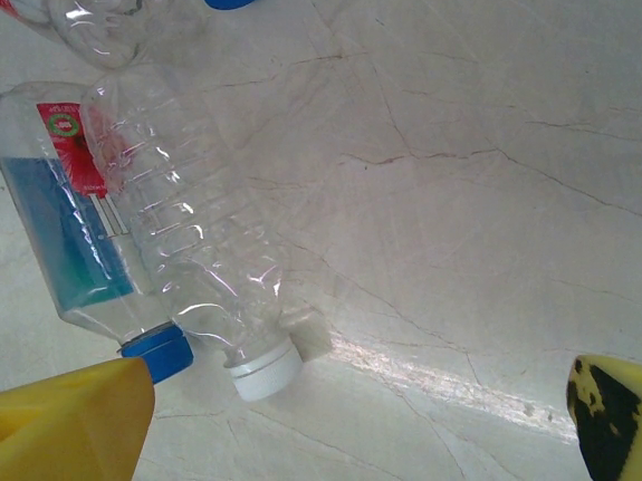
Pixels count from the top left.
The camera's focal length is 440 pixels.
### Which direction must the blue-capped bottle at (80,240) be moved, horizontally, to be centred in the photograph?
Right

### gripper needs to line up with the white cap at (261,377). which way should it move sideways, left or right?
Left

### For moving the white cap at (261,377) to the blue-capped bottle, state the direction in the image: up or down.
Up

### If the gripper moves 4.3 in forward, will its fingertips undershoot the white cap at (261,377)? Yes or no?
No

